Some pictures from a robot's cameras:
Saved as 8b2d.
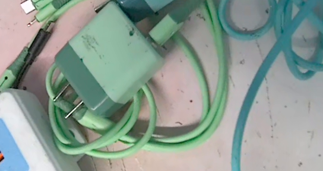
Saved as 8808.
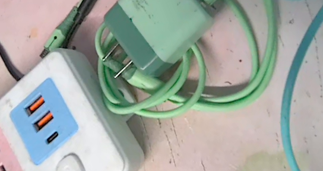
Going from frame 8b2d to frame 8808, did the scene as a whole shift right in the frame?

Yes

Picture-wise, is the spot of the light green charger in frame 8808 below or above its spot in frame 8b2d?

Above

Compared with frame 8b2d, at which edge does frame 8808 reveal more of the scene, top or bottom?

Bottom

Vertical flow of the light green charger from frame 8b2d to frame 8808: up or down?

Up

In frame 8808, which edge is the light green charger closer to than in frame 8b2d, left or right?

Right

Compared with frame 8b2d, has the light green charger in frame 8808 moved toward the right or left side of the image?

Right

